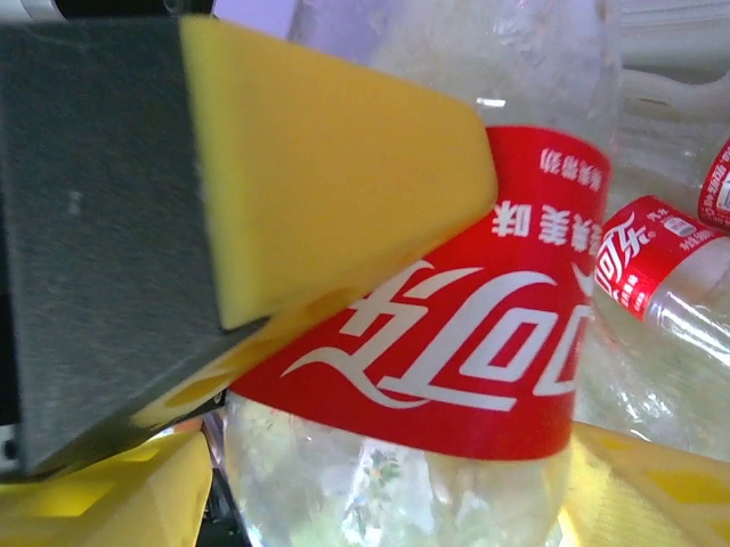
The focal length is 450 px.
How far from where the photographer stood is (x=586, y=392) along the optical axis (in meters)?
0.289

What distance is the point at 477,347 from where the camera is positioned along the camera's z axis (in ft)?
0.207

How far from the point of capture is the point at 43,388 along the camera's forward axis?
0.167 feet

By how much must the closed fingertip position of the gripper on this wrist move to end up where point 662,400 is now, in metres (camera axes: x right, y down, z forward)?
(0.172, 0.038, 0.166)

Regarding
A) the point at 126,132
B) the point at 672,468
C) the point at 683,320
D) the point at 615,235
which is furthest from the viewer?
the point at 615,235

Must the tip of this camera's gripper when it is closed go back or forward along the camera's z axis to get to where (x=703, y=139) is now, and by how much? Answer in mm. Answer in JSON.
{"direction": "forward", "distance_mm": 144}

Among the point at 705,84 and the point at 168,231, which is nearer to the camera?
the point at 168,231

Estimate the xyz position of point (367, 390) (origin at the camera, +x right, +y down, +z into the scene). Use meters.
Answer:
(0.000, 0.017, 0.065)

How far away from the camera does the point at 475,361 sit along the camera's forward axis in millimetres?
63

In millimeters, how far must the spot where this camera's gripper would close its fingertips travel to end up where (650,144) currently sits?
266

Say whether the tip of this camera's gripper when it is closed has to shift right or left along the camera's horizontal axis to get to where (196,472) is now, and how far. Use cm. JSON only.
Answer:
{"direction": "left", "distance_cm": 3.4}

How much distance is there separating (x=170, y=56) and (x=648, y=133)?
29.6 cm

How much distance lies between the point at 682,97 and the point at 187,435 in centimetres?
30.4

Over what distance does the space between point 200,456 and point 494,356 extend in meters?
0.059

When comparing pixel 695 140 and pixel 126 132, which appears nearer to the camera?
pixel 126 132

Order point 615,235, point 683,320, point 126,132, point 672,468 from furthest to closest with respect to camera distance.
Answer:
1. point 615,235
2. point 683,320
3. point 672,468
4. point 126,132

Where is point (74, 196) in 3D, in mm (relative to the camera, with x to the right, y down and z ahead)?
(-33, -9, 49)

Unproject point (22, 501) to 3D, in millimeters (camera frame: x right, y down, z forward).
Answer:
(-50, 33, 64)

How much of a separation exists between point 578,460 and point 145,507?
2.76 inches

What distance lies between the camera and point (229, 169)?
49mm

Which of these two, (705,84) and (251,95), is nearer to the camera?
(251,95)

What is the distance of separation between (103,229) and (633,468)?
82 mm

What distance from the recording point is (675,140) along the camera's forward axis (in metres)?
0.252

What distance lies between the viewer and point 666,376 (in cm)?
26.1

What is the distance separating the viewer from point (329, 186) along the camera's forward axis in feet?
0.180

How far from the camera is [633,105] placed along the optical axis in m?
0.274

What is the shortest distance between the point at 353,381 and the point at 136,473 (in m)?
0.040
